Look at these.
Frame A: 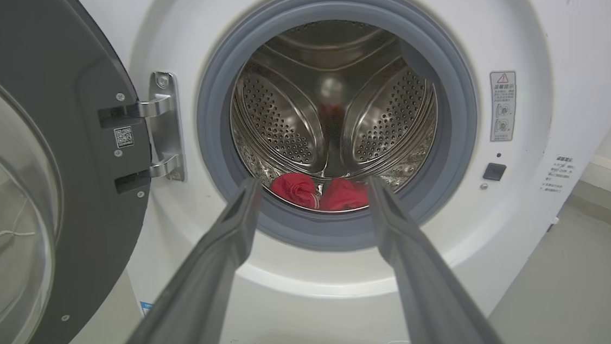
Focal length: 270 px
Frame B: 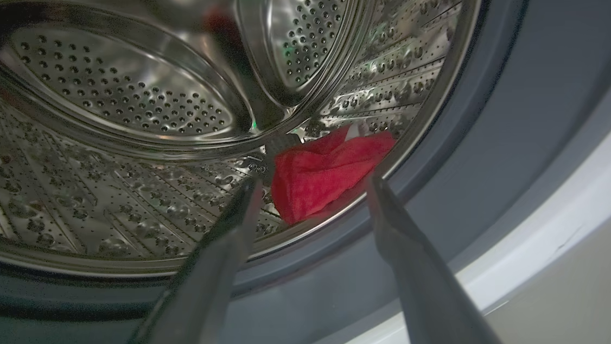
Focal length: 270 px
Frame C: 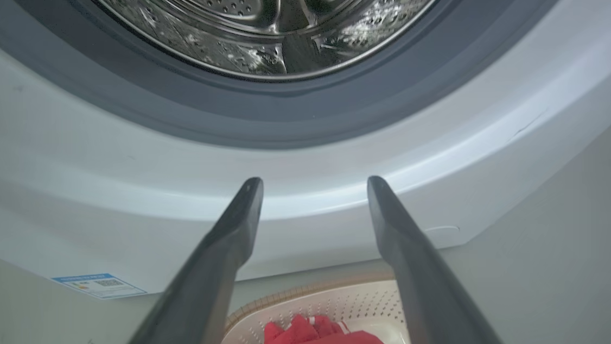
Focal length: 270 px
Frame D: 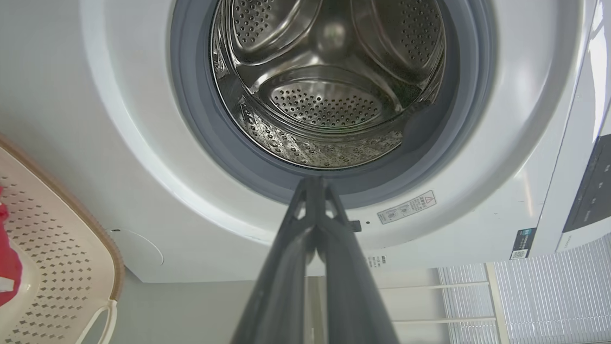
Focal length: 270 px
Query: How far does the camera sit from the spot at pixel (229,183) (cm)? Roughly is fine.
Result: The depth of the spot at pixel (229,183) is 39 centimeters.
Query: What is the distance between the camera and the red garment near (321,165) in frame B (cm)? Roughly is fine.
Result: The image puts the red garment near (321,165) in frame B at a depth of 28 centimeters.
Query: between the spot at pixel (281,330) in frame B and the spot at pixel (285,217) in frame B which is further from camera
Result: Out of the spot at pixel (281,330) in frame B and the spot at pixel (285,217) in frame B, the one further from the camera is the spot at pixel (285,217) in frame B.
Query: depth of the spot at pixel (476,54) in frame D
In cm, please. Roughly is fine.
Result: The distance between the lens and the spot at pixel (476,54) in frame D is 25 centimeters.
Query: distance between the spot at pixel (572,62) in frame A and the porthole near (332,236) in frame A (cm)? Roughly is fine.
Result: Going straight from the spot at pixel (572,62) in frame A to the porthole near (332,236) in frame A covers 35 centimeters.
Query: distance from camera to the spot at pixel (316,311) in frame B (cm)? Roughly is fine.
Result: From where the picture was taken, the spot at pixel (316,311) in frame B is about 19 centimeters away.
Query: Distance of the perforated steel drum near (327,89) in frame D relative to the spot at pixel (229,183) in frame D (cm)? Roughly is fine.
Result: The vector from the spot at pixel (229,183) in frame D to the perforated steel drum near (327,89) in frame D has a length of 40 centimeters.
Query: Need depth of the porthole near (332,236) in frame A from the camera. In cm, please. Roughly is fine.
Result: Relative to the camera, the porthole near (332,236) in frame A sits at a depth of 40 centimeters.
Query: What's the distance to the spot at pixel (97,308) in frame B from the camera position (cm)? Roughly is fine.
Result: The camera sees the spot at pixel (97,308) in frame B at a depth of 16 centimeters.
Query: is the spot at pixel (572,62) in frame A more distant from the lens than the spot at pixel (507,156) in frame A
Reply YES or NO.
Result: NO
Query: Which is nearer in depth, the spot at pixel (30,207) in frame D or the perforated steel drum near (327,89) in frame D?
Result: Of the perforated steel drum near (327,89) in frame D and the spot at pixel (30,207) in frame D, the one nearer the lens is the spot at pixel (30,207) in frame D.
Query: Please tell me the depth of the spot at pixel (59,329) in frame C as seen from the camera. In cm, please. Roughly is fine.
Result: The z-distance from the camera to the spot at pixel (59,329) in frame C is 42 centimeters.
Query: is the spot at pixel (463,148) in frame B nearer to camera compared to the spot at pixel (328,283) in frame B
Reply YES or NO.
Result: YES
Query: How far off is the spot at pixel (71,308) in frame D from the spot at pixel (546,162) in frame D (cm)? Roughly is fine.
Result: A string stretched from the spot at pixel (546,162) in frame D to the spot at pixel (71,308) in frame D would measure 64 centimeters.
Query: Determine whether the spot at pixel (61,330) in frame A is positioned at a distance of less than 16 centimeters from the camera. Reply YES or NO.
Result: NO
